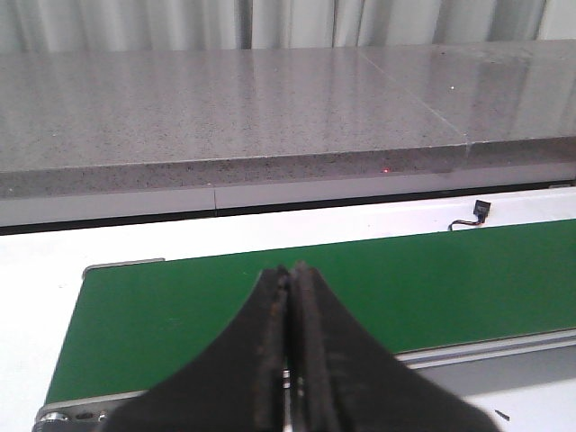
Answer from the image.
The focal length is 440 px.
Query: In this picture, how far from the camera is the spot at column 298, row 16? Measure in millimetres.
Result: 1150 millimetres.
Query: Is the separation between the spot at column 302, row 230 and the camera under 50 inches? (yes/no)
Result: Yes.
